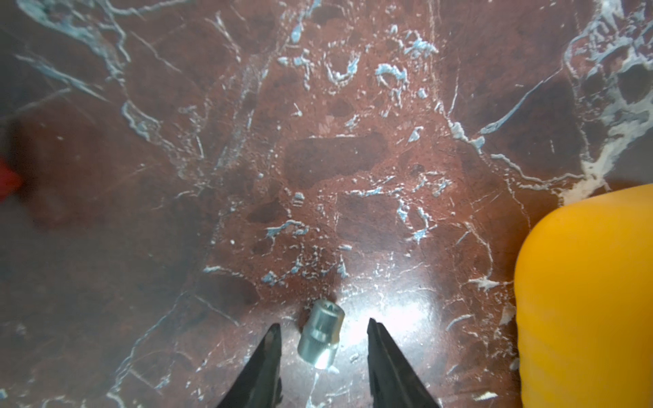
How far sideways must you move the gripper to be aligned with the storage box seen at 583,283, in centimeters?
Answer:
10.3cm to the right
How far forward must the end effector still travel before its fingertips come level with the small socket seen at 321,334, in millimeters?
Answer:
6mm
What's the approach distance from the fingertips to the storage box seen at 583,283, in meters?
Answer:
0.006m
